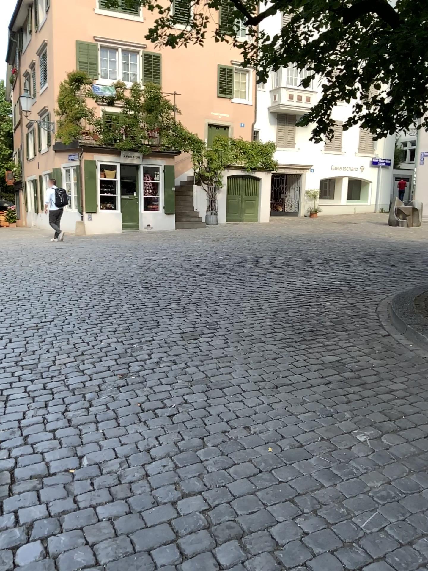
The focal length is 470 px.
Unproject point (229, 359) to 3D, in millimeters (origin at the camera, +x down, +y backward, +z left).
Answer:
(650, -4086, -127)

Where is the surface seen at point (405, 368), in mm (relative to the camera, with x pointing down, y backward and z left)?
(695, -3910, -1576)

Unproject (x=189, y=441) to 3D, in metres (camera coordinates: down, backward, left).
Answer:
(0.92, -2.76, 0.15)

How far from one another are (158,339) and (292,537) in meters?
2.81

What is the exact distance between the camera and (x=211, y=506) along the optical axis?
2201 mm

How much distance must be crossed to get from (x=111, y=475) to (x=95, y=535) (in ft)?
1.45

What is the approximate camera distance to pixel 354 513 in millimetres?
2146

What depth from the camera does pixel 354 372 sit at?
3811 millimetres

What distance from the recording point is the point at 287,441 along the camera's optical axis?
275 centimetres

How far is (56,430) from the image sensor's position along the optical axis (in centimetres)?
291

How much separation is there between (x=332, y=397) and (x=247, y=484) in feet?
3.99

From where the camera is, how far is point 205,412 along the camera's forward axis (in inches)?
123

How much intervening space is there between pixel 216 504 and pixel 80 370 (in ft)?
6.63

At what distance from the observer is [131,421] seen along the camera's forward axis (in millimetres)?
3012

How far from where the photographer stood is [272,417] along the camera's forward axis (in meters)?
3.05

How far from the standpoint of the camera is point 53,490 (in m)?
2.33
